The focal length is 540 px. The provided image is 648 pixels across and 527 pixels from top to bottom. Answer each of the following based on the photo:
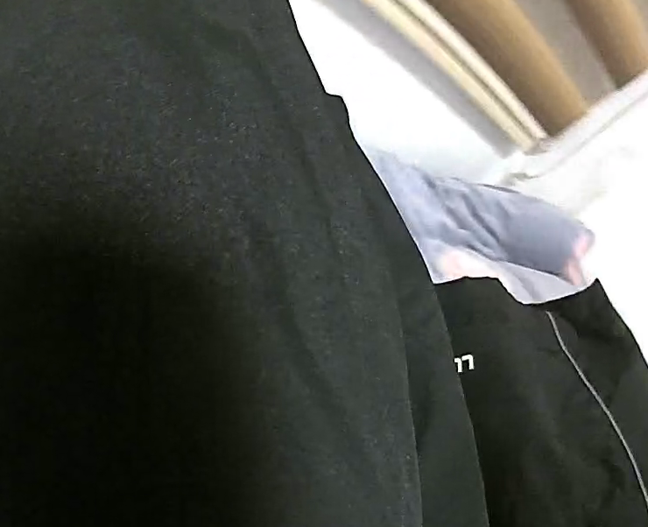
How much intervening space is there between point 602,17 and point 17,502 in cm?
103.2

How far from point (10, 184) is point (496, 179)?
3.747 ft

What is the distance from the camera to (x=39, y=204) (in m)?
0.063

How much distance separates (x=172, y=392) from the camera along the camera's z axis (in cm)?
6.1

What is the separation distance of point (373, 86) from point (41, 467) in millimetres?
902

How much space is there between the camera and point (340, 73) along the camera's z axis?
2.793 feet

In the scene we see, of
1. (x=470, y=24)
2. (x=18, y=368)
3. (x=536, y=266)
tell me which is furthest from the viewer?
(x=536, y=266)

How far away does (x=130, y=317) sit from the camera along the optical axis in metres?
0.063

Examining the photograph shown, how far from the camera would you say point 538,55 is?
85.5cm

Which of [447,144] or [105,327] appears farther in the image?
[447,144]

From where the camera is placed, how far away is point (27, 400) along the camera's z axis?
58 millimetres

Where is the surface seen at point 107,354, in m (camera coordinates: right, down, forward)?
(-0.026, 0.010, 0.061)

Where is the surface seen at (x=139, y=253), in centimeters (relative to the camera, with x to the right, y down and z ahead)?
(-2.3, -0.2, 6.6)

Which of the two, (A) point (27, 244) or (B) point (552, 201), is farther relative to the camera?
(B) point (552, 201)

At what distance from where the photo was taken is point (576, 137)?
101.6 centimetres

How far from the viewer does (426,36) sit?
0.806m

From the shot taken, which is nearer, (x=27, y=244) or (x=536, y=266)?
(x=27, y=244)

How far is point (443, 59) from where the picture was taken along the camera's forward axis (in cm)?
85.1

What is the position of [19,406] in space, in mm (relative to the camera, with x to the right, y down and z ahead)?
(-37, 16, 57)

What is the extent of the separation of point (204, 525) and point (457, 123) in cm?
102.5

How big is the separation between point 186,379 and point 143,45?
55 millimetres

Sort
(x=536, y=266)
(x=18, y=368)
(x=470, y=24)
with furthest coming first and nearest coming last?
(x=536, y=266), (x=470, y=24), (x=18, y=368)
